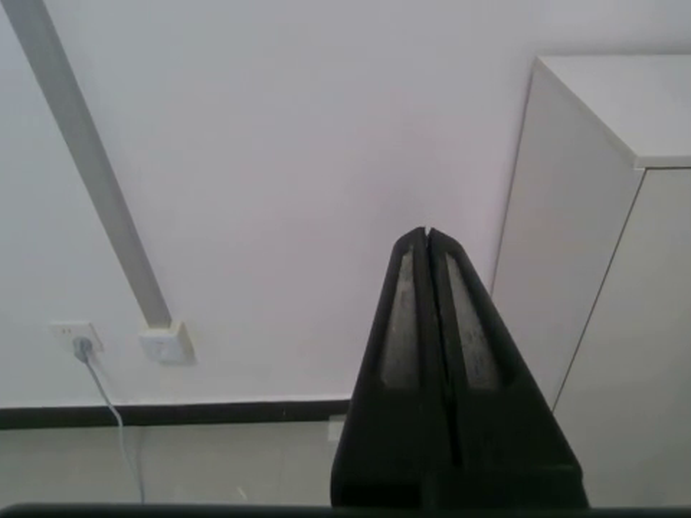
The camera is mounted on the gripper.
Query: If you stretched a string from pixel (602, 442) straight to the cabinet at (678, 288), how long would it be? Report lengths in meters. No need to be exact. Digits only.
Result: 0.26
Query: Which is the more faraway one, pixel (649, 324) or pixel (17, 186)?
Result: pixel (17, 186)
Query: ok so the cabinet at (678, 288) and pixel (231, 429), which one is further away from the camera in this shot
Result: pixel (231, 429)
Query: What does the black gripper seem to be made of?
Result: Probably plastic
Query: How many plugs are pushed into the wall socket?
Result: Just one
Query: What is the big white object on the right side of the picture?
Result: It is a white cabinet standing against the wall.
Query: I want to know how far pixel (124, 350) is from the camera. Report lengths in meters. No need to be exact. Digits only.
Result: 0.86
